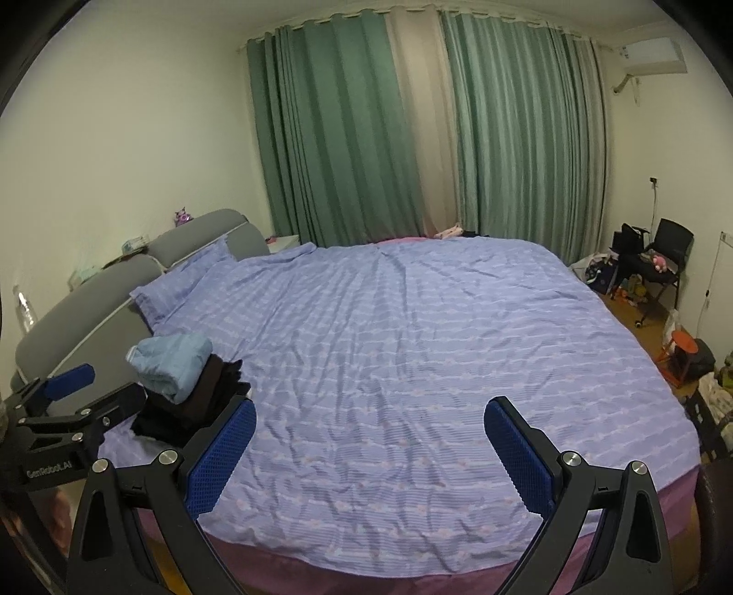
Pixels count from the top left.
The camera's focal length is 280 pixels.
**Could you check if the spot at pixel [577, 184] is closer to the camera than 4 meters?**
Yes

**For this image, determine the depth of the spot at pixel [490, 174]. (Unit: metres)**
Roughly 1.99 meters

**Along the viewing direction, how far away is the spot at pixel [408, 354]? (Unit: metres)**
Roughly 0.77 meters

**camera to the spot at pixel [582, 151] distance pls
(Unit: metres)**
Roughly 1.68 meters

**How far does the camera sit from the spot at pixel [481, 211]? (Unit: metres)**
Roughly 2.18 meters

